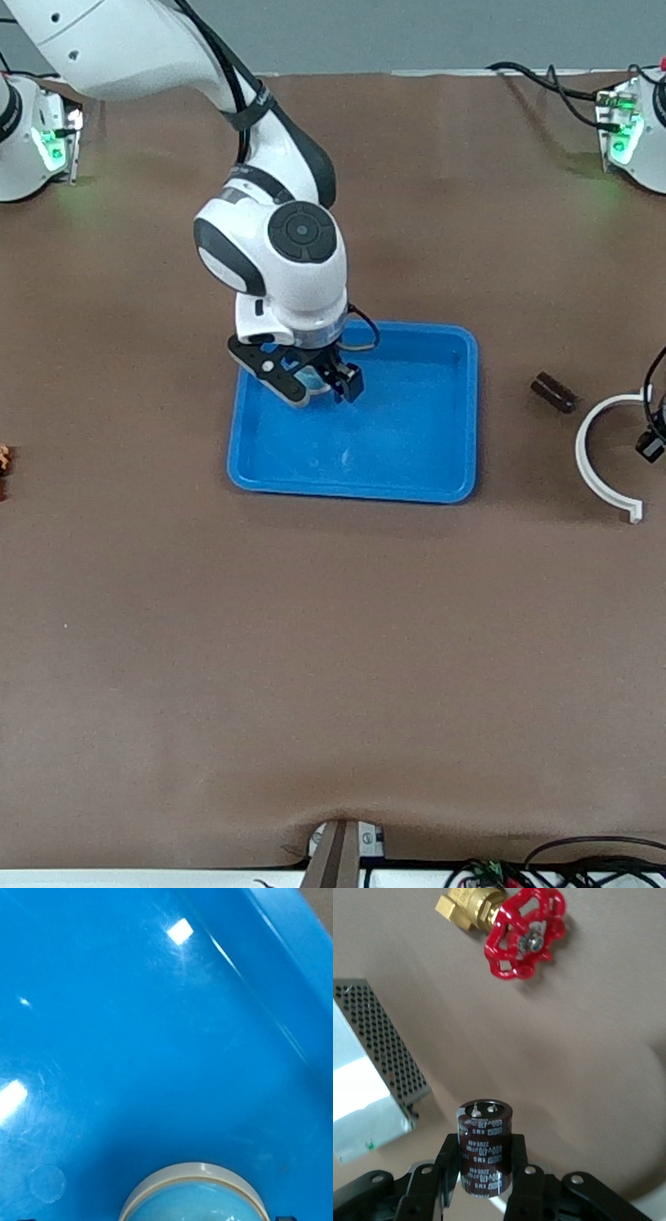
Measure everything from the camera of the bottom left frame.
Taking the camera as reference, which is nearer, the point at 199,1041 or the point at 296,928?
the point at 296,928

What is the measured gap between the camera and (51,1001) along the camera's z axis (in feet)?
0.53

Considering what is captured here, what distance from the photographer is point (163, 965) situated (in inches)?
6.26

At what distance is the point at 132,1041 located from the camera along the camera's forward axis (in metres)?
0.16

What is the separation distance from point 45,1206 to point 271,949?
13.5 cm

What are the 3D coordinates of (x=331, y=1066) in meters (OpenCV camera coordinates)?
(0.062, 0.004, 0.148)

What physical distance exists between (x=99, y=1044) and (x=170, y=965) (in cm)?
4.2

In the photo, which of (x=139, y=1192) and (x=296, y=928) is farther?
(x=139, y=1192)

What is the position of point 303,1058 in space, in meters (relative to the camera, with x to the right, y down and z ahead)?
(0.054, 0.002, 0.158)

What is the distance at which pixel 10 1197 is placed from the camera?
166 millimetres

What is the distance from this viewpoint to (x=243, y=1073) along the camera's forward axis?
0.16 m

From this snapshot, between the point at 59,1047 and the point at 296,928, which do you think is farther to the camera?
the point at 59,1047

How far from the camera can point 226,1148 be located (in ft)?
0.54

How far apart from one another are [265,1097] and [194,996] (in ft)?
0.16

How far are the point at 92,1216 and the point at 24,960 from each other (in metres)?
0.11

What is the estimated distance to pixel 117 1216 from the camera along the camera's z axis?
0.17 meters

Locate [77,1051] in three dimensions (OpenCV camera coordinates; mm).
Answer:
(-35, -1, 162)

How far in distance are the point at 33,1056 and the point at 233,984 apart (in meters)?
0.08

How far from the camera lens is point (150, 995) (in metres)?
0.16

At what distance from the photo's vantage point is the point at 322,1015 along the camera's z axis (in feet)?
0.44

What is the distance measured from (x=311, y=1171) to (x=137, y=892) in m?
0.13
